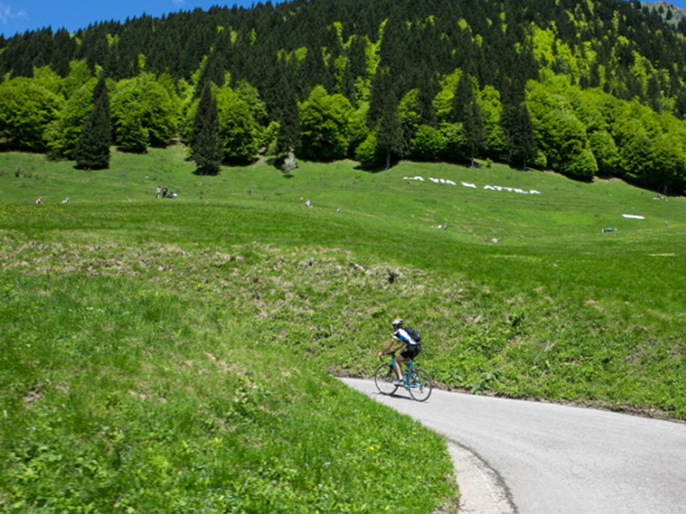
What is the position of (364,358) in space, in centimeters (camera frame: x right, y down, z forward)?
(89, 415, 2186)

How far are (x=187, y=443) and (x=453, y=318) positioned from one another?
17.0m

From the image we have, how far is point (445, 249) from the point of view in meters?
34.9

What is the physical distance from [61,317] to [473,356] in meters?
14.8

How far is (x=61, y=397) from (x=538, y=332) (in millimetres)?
17961

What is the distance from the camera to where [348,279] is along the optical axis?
91.1 feet

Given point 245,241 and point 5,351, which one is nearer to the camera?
point 5,351

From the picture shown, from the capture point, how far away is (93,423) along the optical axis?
8051 millimetres

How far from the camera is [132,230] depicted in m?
33.3

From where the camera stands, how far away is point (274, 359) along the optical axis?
13.1 m

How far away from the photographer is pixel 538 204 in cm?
7717

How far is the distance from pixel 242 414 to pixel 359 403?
3492 mm

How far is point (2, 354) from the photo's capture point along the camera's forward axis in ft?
30.3

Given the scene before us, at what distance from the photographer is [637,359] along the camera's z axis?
18735 mm

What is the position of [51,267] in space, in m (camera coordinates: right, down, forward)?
(-13.64, 0.51, 26.44)

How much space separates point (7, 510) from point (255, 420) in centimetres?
430

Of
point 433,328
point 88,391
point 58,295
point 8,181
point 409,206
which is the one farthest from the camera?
point 8,181

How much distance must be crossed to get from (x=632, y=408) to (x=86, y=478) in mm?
15780

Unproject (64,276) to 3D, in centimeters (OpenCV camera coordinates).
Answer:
(-871, 61, 1764)

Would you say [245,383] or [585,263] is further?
[585,263]

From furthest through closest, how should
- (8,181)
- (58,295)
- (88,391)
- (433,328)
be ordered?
(8,181) > (433,328) > (58,295) > (88,391)

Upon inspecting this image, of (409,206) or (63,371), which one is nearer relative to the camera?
(63,371)

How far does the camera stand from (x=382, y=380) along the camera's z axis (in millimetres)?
18793
